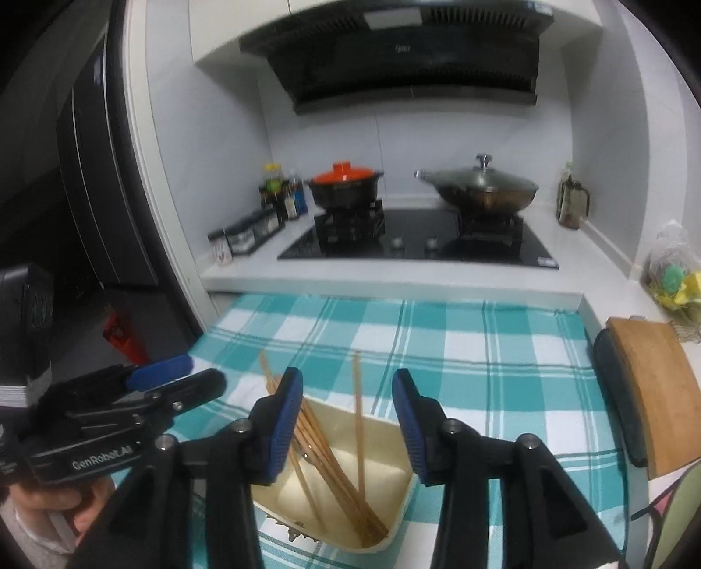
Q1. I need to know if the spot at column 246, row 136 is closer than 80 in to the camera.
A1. yes

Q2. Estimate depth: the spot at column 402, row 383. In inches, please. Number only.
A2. 4.3

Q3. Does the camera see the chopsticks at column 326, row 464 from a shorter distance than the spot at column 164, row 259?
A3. yes

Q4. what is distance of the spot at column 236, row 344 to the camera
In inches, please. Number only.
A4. 21.4

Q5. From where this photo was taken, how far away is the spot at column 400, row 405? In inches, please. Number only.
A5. 4.2

